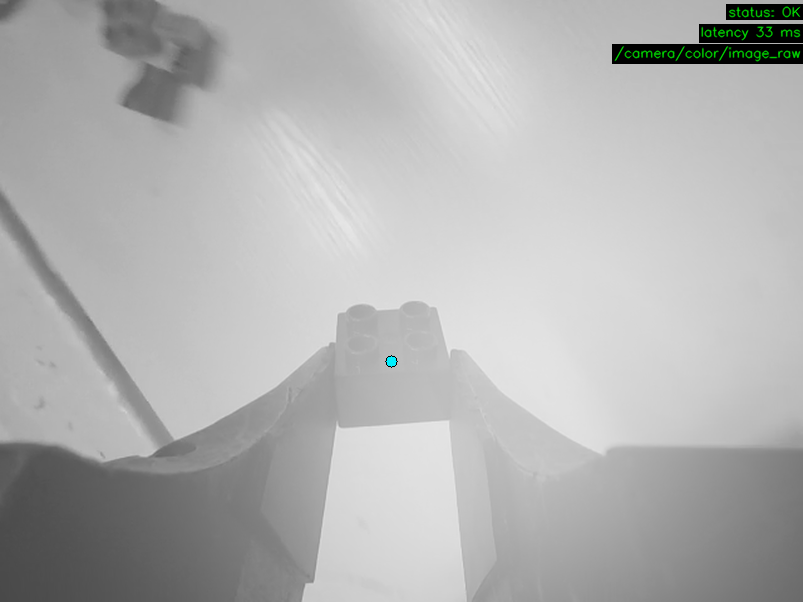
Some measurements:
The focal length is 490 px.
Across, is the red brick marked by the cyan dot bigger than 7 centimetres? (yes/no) no
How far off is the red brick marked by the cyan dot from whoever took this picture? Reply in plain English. About 13.2 centimetres from the camera.
